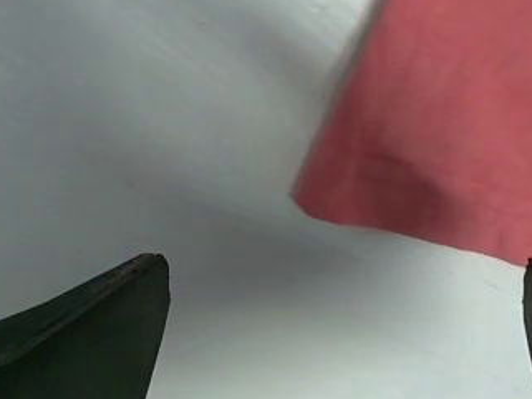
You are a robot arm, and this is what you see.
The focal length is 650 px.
How far do I need to slide sideways to line up with the sleeve hem in millimeters?
My estimate is 47 millimeters right.
With 77 millimeters more along my pointing direction, would I still be short of the sleeve hem?
No.
